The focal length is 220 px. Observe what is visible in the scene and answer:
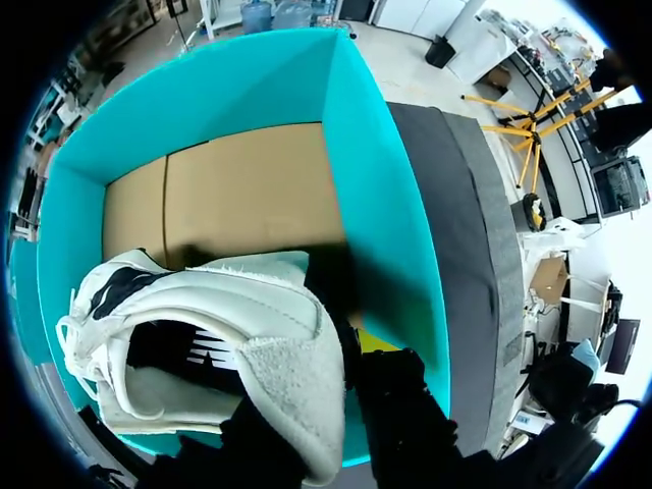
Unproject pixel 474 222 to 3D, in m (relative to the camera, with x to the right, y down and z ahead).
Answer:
(0.192, -0.041, 0.263)

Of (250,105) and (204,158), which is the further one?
(204,158)

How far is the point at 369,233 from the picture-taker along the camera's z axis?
158mm

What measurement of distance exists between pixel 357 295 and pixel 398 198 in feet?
0.440

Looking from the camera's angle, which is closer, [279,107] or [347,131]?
[347,131]

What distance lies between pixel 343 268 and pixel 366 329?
0.069 m

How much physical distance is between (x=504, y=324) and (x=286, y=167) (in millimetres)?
395

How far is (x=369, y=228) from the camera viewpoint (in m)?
0.155

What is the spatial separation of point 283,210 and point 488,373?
0.393m

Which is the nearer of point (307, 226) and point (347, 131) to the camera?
point (347, 131)

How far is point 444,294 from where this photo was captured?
9.56 inches

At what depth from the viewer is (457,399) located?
23.5 cm

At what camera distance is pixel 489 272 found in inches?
10.27

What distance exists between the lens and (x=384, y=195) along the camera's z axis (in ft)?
0.389

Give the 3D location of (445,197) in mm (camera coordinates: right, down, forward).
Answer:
(142, -72, 257)

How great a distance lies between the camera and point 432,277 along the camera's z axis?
0.089 m

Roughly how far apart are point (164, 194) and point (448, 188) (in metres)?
0.369

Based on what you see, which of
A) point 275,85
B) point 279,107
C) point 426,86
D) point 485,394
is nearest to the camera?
point 275,85

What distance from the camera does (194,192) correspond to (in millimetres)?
195

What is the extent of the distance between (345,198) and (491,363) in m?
0.343

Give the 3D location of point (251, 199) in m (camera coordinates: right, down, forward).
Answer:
(-0.093, -0.054, 0.206)

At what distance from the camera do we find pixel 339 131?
17.3 centimetres

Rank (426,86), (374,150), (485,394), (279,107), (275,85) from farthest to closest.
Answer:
1. (426,86)
2. (485,394)
3. (279,107)
4. (275,85)
5. (374,150)
